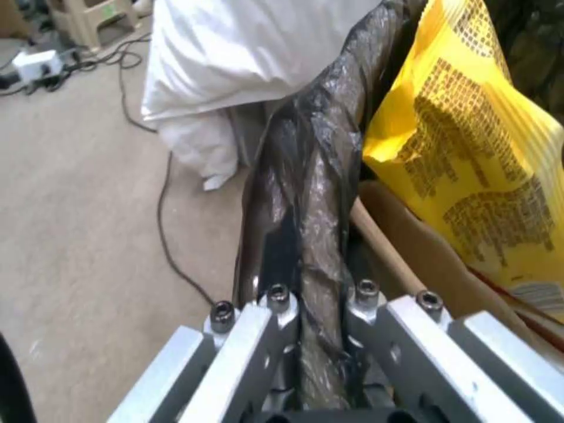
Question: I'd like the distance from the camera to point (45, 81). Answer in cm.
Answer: 132.5 cm

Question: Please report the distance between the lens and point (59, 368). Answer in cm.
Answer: 56.5 cm

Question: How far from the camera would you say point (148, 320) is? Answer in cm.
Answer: 60.6 cm

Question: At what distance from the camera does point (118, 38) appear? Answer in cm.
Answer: 157.0 cm

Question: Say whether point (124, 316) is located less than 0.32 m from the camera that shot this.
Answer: No

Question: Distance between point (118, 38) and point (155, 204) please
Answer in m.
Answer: 1.175 m

